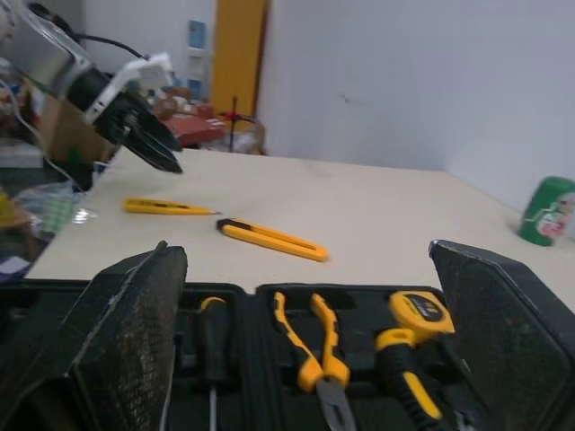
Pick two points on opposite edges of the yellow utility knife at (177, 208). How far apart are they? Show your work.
Real size ≈ 12.1 cm
Edge pixels: (123, 204), (218, 212)
Size in the image = √((218 − 123)² + (212 − 204)²) = 95 px
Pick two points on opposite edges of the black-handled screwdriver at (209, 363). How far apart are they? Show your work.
Real size ≈ 1.9 cm
Edge pixels: (199, 363), (228, 363)
Size in the image = 228 − 199 = 29 px
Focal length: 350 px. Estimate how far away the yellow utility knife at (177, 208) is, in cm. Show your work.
Distance from the camera = focal length × real size ÷ size in the image = 350 × 12.1 ÷ 95 = 44.6 cm
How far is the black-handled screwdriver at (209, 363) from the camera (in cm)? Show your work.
Distance from the camera = focal length × real size ÷ size in the image = 350 × 1.9 ÷ 29 = 22.9 cm
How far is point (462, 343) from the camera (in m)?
0.084
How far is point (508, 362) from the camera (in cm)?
6.6
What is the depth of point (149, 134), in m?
0.441
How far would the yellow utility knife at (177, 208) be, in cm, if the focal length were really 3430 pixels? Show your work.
Distance from the camera = focal length × real size ÷ size in the image = 3430 × 12.1 ÷ 95 = 436.9 cm
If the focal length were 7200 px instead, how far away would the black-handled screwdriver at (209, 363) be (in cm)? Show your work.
Distance from the camera = focal length × real size ÷ size in the image = 7200 × 1.9 ÷ 29 = 471.7 cm
